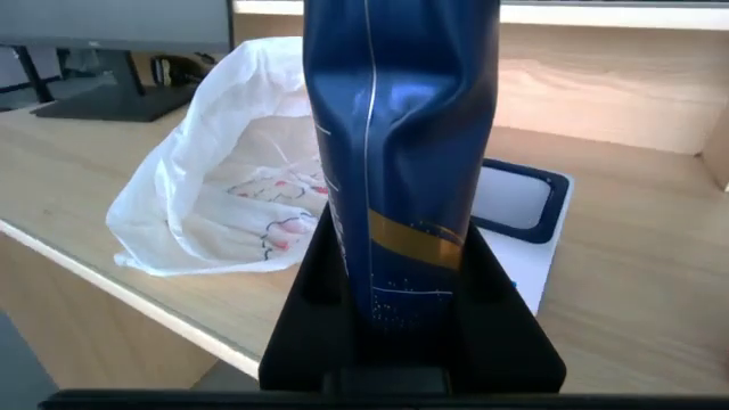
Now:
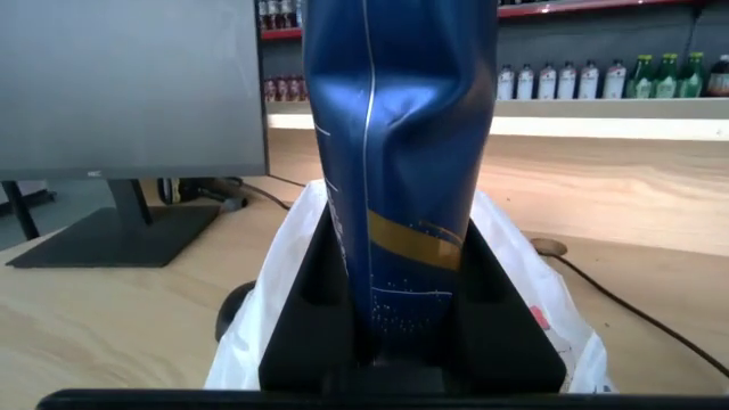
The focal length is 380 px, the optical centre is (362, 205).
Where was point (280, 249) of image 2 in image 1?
[213, 82]
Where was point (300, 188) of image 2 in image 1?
hidden
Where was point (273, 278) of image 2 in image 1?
[205, 98]
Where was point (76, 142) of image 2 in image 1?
[79, 16]
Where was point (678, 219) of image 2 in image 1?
[546, 106]
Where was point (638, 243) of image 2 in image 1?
[518, 127]
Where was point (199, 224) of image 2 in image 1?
[181, 97]
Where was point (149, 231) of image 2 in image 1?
[142, 100]
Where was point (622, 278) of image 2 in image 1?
[489, 146]
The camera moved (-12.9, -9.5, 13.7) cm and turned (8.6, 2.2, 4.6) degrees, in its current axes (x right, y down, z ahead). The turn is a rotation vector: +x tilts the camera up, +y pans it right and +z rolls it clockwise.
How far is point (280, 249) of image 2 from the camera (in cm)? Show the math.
Match in image 1: (213, 82)
Lens distortion: small
Corrected for the turn = (213, 82) rotated by (-8.6, -2.2, -4.6) degrees = (194, 154)
Parallax in y = 154 - 249 = -95 px
Pixels from centre = 154 - 205 = -51 px
Depth = (focal length · move down - pixels from centre · move ahead) / parallax = (380 · (-9.5) - (-51) · 13.7) / (-95) = (-3610 - (-698.7)) / (-95) = -2911.3 / (-95) = 30.6 cm
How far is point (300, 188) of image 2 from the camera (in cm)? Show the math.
Match in image 1: hidden, so can't triangulate
Depth by eye ≈ 62.4 cm
